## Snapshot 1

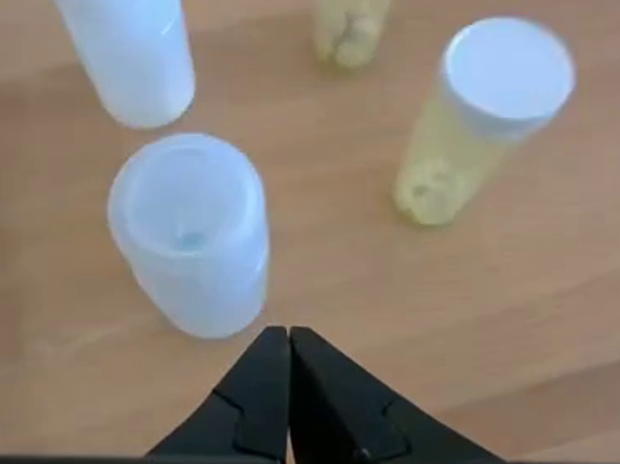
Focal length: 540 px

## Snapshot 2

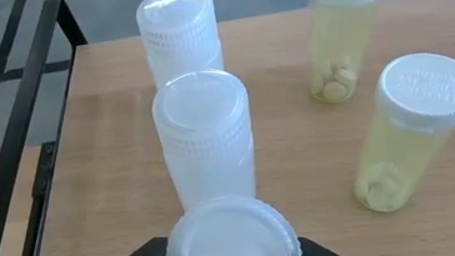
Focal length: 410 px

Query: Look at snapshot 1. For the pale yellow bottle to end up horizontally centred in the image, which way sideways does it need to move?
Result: left
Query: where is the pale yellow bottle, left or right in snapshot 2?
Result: right
